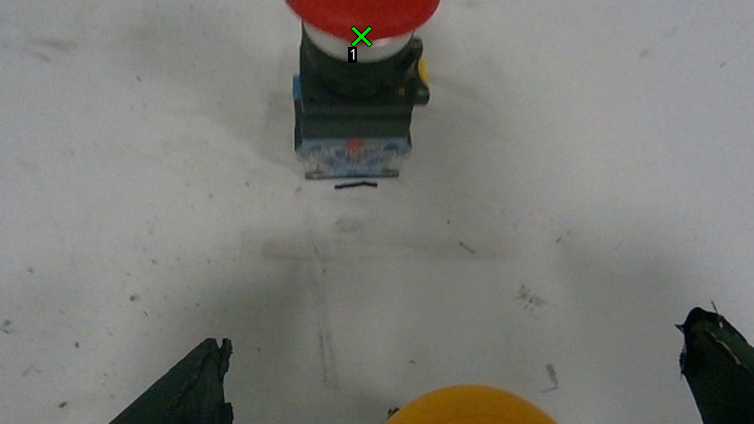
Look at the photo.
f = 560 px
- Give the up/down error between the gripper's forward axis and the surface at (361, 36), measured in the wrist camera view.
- Up by 4.1 cm
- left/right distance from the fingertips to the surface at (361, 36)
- Left by 1.4 cm
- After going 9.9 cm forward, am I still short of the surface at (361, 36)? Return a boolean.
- False
